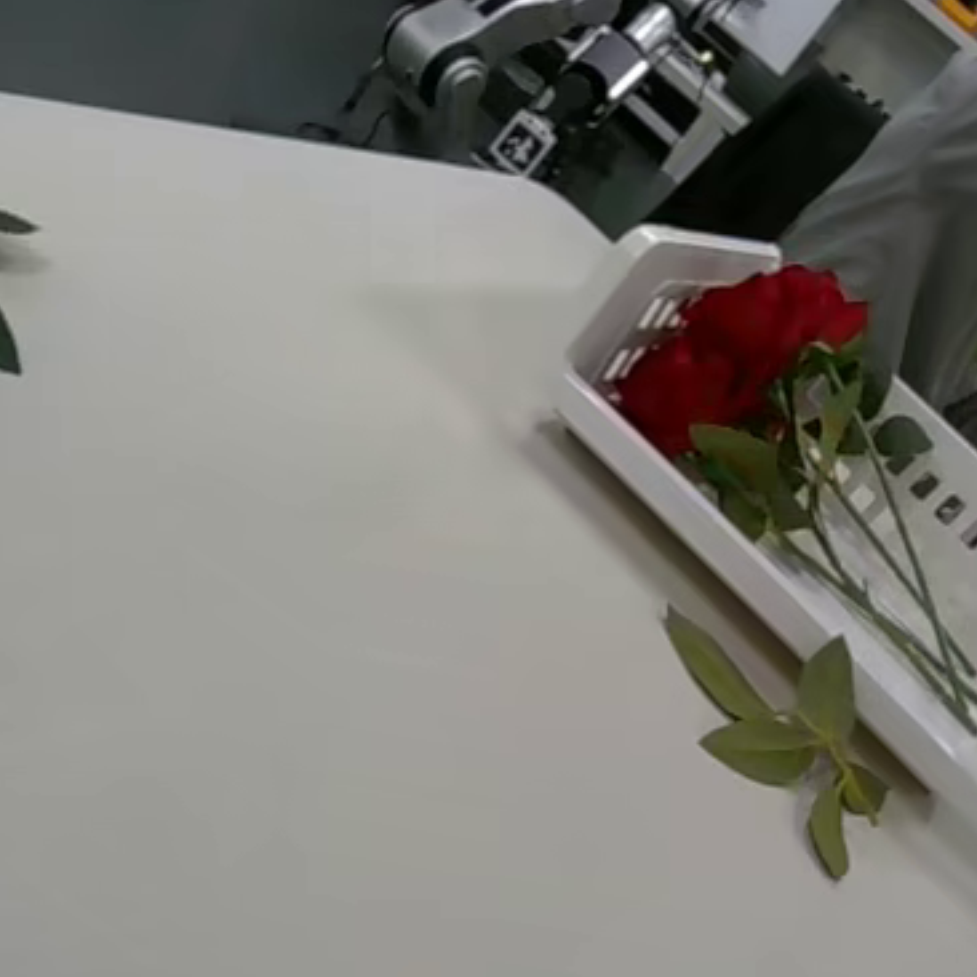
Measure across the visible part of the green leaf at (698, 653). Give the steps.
True size: about 6.4 cm
Endpoints: (668, 617), (752, 717)
Size in pixels = sqrt((752 - 668)^2 + (717 - 617)^2) = 131 px
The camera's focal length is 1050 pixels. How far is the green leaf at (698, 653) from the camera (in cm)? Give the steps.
Depth = focal length * true size / size in pixels = 1050 * 6.4 / 131 = 51.3 cm
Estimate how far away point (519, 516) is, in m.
0.508
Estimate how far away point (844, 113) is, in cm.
134.5
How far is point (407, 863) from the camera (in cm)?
31.5
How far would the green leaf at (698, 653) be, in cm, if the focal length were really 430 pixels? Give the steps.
Depth = focal length * true size / size in pixels = 430 * 6.4 / 131 = 21.0 cm
